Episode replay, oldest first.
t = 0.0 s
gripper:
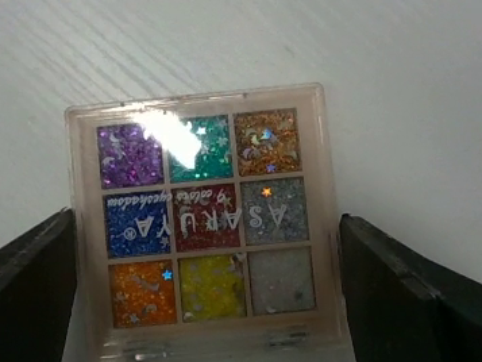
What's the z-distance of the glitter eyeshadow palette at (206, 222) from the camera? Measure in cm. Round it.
15
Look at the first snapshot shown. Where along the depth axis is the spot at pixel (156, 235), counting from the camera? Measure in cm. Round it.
15
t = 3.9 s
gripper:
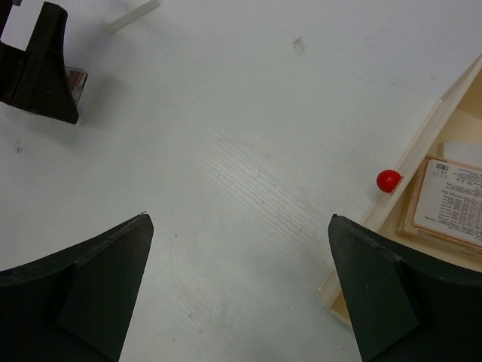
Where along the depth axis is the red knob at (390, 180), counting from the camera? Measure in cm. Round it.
24
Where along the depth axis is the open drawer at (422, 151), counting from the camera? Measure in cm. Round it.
21
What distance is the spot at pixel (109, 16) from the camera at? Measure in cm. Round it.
38
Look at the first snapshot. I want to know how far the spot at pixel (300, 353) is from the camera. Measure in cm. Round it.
15
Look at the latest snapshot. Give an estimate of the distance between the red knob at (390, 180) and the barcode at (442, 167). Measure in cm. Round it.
5
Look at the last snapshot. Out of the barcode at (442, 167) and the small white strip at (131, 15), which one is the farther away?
small white strip
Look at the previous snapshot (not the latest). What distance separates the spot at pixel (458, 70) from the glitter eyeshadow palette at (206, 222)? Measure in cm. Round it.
8
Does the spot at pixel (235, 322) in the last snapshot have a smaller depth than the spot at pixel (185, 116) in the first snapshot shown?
No
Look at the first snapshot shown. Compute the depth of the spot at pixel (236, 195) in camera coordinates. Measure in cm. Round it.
15
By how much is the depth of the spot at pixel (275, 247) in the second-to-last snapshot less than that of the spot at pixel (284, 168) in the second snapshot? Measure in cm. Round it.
15
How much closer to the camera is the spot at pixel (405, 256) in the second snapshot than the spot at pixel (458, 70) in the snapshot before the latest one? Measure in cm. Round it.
7
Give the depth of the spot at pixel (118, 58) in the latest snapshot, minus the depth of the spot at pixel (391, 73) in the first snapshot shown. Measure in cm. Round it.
21
